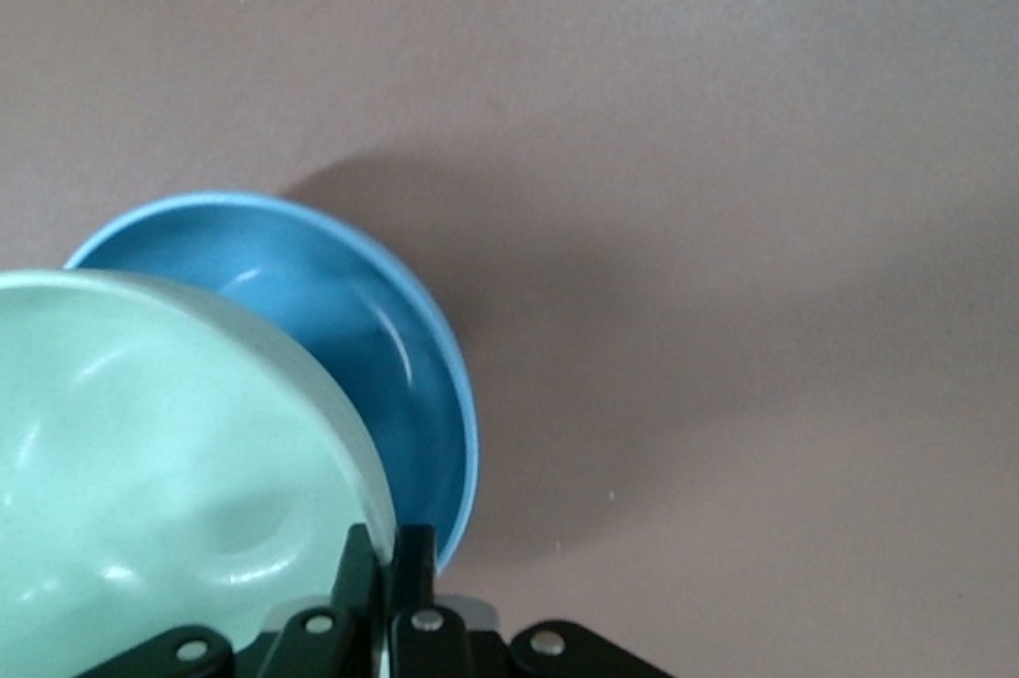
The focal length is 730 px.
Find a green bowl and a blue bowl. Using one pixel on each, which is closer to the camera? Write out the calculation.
Green bowl: at (100, 476), depth: about 18.4 cm
Blue bowl: at (381, 356), depth: about 21.3 cm
Comparison: 18.4 < 21.3
Closer: green bowl
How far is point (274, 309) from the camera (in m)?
0.215
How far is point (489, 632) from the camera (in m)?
0.121
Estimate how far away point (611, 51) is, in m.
0.204
